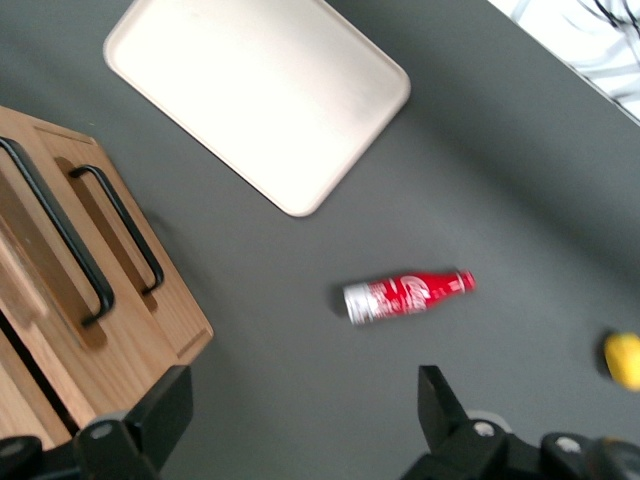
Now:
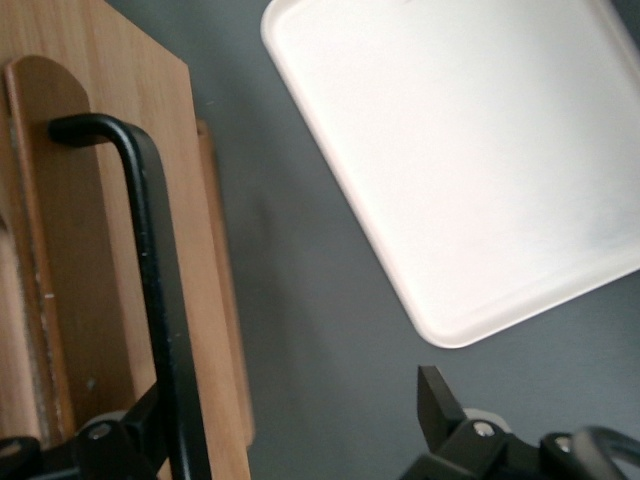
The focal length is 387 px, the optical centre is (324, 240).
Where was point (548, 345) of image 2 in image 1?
[361, 188]
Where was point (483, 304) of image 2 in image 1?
[315, 180]
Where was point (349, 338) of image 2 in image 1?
[246, 237]
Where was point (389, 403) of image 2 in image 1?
[288, 266]
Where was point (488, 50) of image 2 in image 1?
[254, 28]
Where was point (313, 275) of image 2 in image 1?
[207, 207]
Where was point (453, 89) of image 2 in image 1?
[243, 58]
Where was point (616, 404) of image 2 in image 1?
[410, 205]
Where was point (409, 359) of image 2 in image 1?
[288, 233]
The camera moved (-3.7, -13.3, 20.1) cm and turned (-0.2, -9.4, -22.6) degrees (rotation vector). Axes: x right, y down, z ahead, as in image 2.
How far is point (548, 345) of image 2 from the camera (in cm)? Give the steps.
In image 1: (361, 188)
Lens distortion: small
With the camera's turn undone = (361, 188) rotated by (0.2, 9.4, 22.6) degrees = (443, 216)
Parallax in y = 216 - 345 = -129 px
Pixels from centre = 216 - 240 = -24 px
Depth = (focal length × move down - pixels from centre × move ahead) / parallax = (387 × (-13.3) - (-24) × 20.1) / (-129) = (-5147.1 - (-482.4)) / (-129) = -4664.7 / (-129) = 36.2 cm
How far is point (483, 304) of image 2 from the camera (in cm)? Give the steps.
In image 1: (315, 180)
Lens distortion: small
With the camera's turn undone = (315, 180) rotated by (0.2, 9.4, 22.6) degrees = (402, 191)
Parallax in y = 191 - 304 = -113 px
Pixels from centre = 191 - 240 = -49 px
Depth = (focal length × move down - pixels from centre × move ahead) / parallax = (387 × (-13.3) - (-49) × 20.1) / (-113) = (-5147.1 - (-984.9)) / (-113) = -4162.2 / (-113) = 36.8 cm
